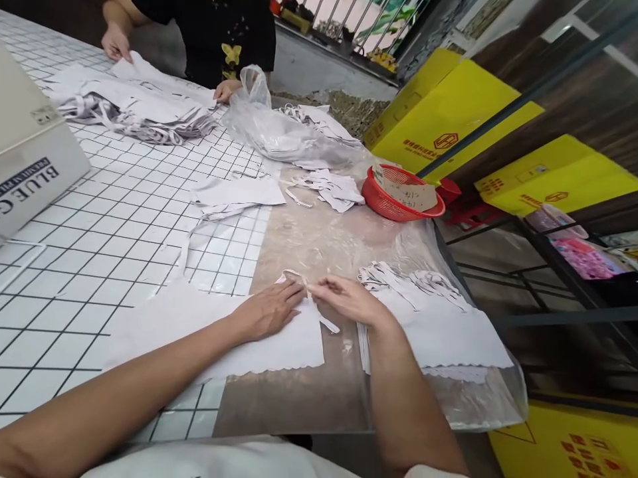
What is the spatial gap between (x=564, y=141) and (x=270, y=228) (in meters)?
2.139

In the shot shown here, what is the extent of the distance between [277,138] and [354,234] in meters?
0.437

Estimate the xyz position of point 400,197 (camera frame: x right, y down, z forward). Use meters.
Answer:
(0.292, -0.203, 0.814)

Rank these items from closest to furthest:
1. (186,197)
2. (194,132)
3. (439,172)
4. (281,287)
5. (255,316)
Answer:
(255,316), (281,287), (186,197), (194,132), (439,172)

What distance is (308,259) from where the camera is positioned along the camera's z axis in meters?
0.476

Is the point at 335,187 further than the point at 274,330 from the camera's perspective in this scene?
Yes

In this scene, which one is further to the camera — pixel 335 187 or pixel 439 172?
pixel 439 172

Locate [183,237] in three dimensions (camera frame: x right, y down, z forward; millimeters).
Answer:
(-261, -5, 379)

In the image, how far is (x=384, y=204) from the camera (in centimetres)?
73.4

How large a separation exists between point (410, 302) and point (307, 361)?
9.18 inches

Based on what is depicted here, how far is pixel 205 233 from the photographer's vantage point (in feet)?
1.337

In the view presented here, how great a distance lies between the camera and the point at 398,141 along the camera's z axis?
1.491 metres

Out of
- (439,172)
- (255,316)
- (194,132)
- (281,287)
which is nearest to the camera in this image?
(255,316)

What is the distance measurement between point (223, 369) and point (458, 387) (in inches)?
18.16

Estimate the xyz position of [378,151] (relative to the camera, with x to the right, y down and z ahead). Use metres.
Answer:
(0.413, -0.839, 1.582)

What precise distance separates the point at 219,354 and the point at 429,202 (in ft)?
2.735

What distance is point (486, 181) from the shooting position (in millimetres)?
2250

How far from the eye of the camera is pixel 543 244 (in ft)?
4.528

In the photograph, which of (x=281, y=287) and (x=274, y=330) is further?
(x=281, y=287)

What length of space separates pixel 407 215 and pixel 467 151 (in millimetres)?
1418

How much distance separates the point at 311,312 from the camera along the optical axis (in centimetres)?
39.4

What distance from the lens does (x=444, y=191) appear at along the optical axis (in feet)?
6.718

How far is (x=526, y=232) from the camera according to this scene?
1.469 meters
